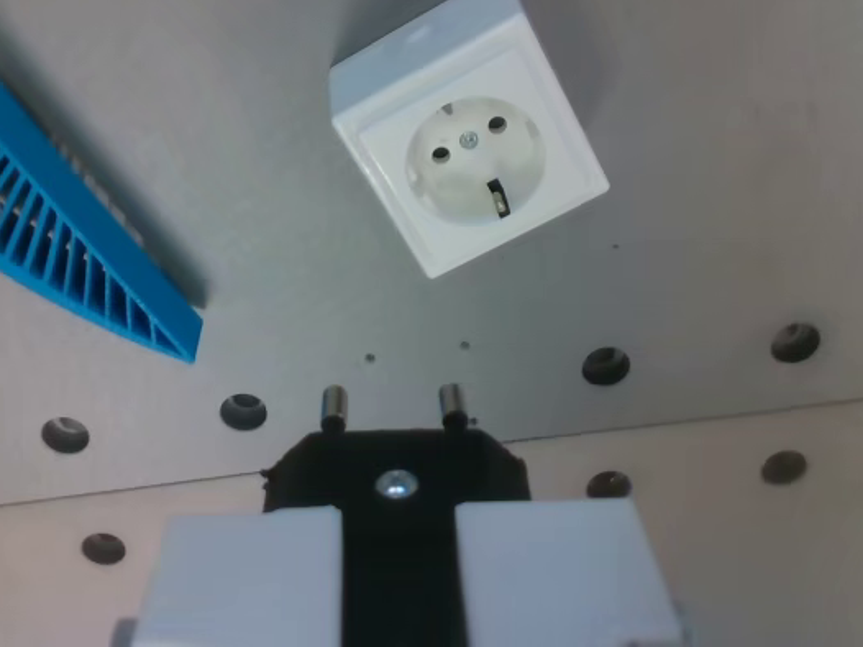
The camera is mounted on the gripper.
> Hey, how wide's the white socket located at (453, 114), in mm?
It measures about 58mm.
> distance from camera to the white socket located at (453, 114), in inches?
Somewhere near 11.4in.
